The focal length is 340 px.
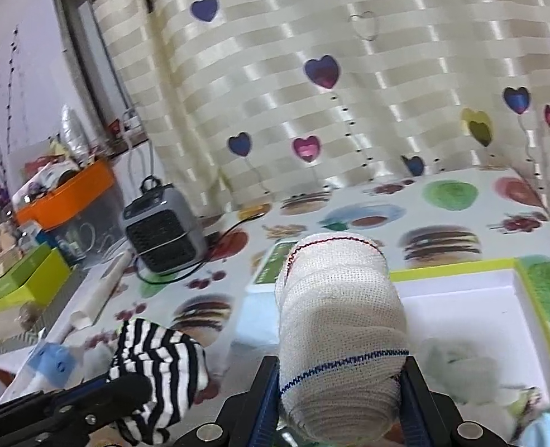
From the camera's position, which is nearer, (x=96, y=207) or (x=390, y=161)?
(x=390, y=161)

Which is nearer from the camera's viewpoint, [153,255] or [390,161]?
[153,255]

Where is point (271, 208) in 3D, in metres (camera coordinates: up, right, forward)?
(0.029, -0.008, 0.643)

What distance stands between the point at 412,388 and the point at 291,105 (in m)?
0.58

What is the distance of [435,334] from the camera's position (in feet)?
0.86

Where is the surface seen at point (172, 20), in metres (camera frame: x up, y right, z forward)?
(0.377, -0.201, 0.536)

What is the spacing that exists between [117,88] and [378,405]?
3.211ft

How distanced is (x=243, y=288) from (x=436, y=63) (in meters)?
0.47

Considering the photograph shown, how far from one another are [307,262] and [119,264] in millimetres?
611

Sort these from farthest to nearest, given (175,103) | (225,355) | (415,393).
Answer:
1. (175,103)
2. (225,355)
3. (415,393)

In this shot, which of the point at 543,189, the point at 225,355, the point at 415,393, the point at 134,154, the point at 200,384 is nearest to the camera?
the point at 415,393

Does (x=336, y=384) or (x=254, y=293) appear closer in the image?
(x=336, y=384)

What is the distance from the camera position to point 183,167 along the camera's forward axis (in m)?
0.69

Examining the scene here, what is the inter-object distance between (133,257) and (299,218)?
14.85 inches

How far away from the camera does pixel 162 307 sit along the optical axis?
47.5cm

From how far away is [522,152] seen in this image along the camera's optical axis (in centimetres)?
46.4

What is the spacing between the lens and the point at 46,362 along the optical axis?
351 mm

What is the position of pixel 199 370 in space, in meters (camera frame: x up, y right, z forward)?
(-0.072, -0.040, 0.159)

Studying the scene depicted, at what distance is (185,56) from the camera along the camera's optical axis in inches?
22.68

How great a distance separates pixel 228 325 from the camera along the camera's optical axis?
384mm

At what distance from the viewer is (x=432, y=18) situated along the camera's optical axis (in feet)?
1.47

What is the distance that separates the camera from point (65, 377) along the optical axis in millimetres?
364

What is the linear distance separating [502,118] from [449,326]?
1.324 feet
